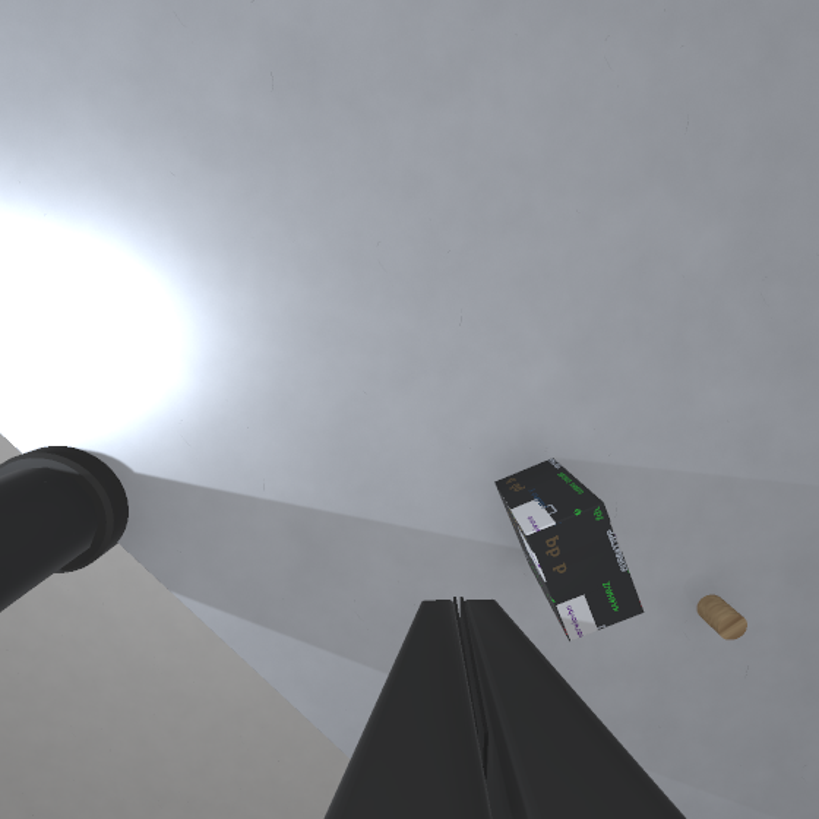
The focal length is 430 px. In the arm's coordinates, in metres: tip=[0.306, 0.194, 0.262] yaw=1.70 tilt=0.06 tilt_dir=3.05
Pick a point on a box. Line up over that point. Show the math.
Box: pixel (569, 547)
Going straight down, the gripper lands at: (419, 413)
Offset right in the image ≈ 0.080 m
Offset up in the image ≈ -0.060 m
Image right, in the arm's axes = (cos(yaw), sin(yaw)) = (cos(1.70), sin(1.70)) = (-0.129, 0.992)
Image up, in the arm's axes = (-sin(yaw), cos(yaw)) = (-0.992, -0.129)
Move = offset right × image right + offset up × image up = 0.080 × (-0.129, 0.992) + (-0.060) × (-0.992, -0.129) = (0.049, 0.087) m
Target = tip + move = (0.306, 0.194) + (0.049, 0.087) = (0.355, 0.281) m
Length of the move = √(0.049² + 0.087²) = 0.100 m
Lined up already (within 0.02 m)? 0.100 ≥ 0.02, so no
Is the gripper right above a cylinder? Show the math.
Cylinder: pixel (721, 617)
Going straight down, the gripper lands at: (419, 413)
Offset right in the image ≈ 0.221 m
Offset up in the image ≈ -0.152 m
Image right, in the arm's axes = (cos(yaw), sin(yaw)) = (cos(1.70), sin(1.70)) = (-0.129, 0.992)
Image up, in the arm's axes = (-sin(yaw), cos(yaw)) = (-0.992, -0.129)
Move = offset right × image right + offset up × image up = 0.221 × (-0.129, 0.992) + (-0.152) × (-0.992, -0.129) = (0.122, 0.239) m
Target = tip + move = (0.306, 0.194) + (0.122, 0.239) = (0.428, 0.433) m
Length of the move = √(0.122² + 0.239²) = 0.268 m
Lined up (within 0.02 m)? 0.268 ≥ 0.02, so no
